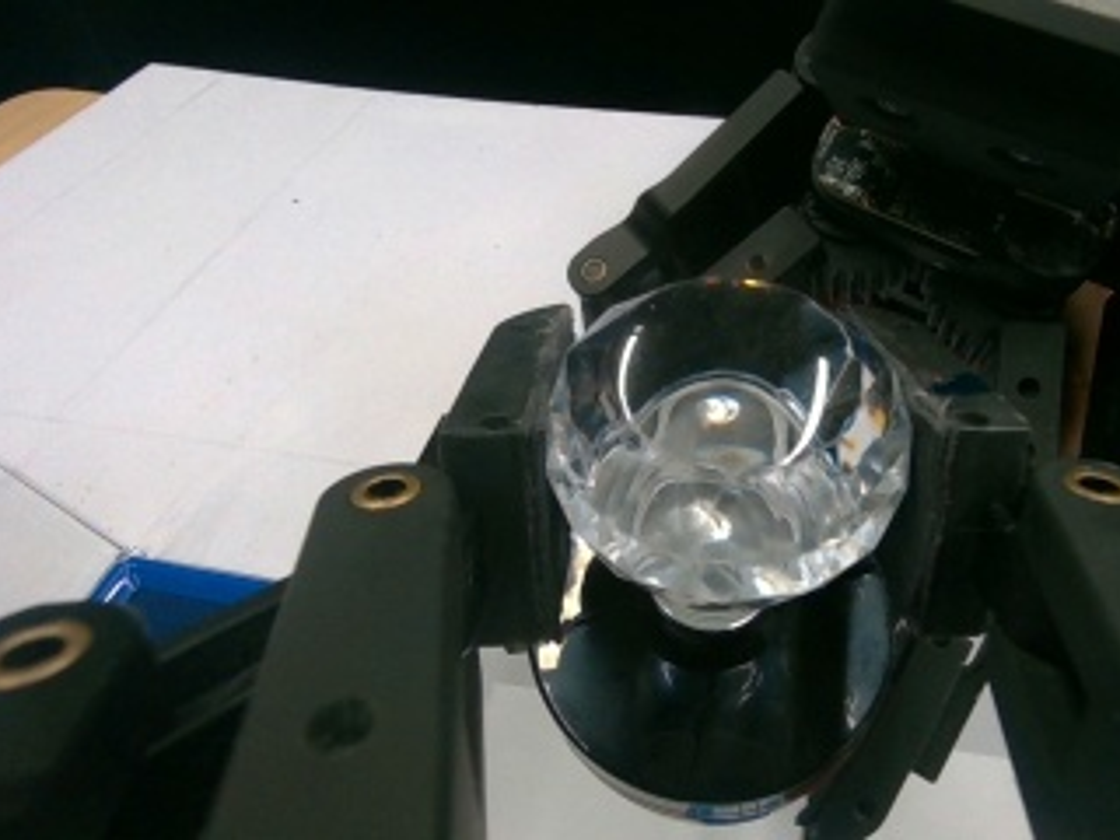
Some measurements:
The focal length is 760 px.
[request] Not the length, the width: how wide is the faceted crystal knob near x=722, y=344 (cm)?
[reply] 4 centimetres
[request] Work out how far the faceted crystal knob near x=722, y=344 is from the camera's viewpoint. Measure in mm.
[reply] 89 millimetres
